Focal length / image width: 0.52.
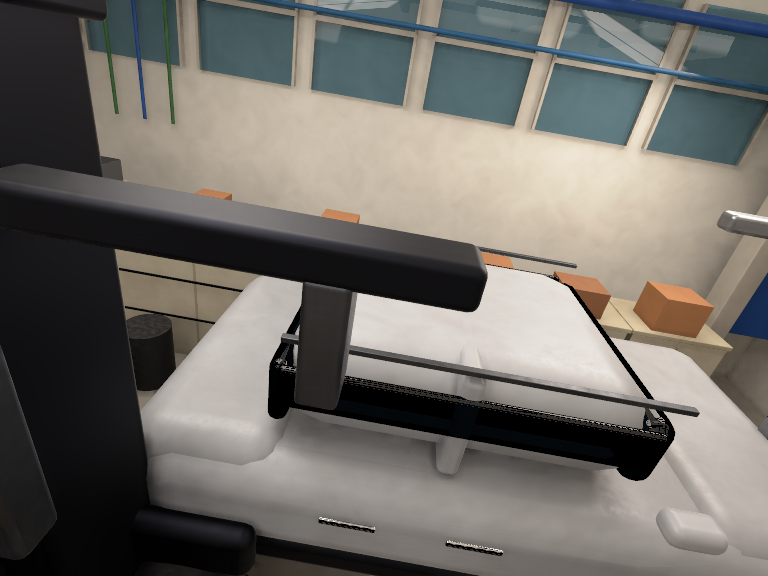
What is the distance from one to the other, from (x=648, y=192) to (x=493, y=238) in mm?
1888

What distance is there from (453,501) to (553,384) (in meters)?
0.813

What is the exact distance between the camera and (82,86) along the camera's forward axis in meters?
1.302

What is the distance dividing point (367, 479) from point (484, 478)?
25.27 inches

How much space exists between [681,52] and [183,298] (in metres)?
5.845

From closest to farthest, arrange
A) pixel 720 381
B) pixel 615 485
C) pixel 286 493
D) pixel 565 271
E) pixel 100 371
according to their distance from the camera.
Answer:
pixel 100 371, pixel 286 493, pixel 615 485, pixel 565 271, pixel 720 381

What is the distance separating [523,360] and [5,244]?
212.0 cm

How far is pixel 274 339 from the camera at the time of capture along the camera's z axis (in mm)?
2903

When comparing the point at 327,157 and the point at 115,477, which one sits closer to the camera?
the point at 115,477

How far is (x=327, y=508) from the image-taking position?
2110mm

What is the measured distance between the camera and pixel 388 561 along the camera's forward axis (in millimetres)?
2358

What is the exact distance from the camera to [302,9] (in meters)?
4.436

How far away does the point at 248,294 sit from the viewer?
3.410m

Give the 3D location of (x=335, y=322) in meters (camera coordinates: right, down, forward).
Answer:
(-0.125, 0.089, 1.062)

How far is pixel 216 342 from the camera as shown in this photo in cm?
277.7

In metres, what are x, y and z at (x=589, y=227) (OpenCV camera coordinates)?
(2.620, -0.771, 5.238)

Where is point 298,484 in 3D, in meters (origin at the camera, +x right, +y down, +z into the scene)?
(-0.440, 1.012, 2.116)

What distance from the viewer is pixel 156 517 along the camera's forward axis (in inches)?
83.89

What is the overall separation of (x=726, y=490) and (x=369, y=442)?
2.068 meters

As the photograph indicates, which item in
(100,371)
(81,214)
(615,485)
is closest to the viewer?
(81,214)

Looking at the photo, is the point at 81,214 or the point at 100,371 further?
the point at 100,371

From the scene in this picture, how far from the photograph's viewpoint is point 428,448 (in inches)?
92.98

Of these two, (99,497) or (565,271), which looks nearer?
(99,497)
